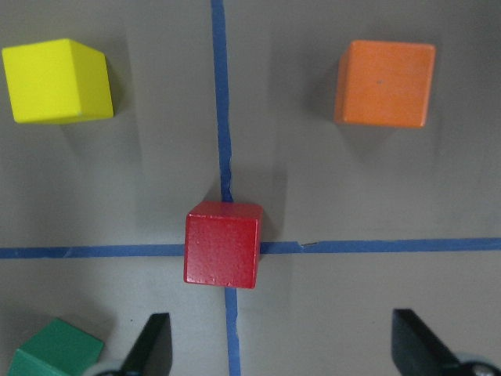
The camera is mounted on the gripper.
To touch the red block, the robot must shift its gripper 3.2 centimeters to the left, 2.2 centimeters up and 8.1 centimeters forward.
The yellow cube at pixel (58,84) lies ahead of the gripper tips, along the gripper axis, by 8.7 centimeters.
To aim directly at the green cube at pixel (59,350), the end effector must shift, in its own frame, down.
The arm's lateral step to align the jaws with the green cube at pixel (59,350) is 16.8 centimeters to the left.
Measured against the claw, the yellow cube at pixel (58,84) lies left.
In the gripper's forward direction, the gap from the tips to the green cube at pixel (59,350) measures 12.0 centimeters.
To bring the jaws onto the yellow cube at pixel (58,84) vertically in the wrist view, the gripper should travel 11.8 centimeters up.
